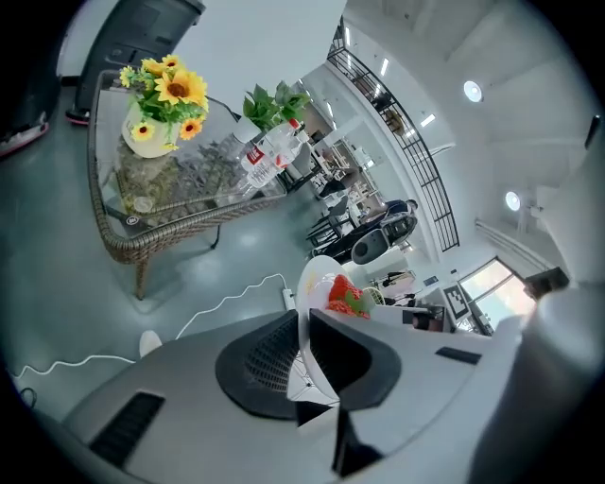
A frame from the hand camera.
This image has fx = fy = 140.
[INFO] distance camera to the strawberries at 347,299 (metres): 0.15
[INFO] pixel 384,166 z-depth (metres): 4.01
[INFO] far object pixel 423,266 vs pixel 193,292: pixel 423,266
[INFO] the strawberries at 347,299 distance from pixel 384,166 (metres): 5.29
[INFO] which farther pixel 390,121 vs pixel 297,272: pixel 390,121
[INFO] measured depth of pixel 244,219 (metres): 1.25
